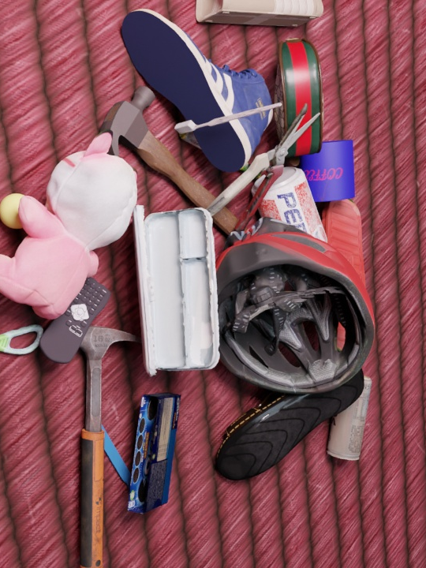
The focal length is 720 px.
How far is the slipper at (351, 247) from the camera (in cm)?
112.7
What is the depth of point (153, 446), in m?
0.944
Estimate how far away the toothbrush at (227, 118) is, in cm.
85.4
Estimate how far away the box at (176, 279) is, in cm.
87.7
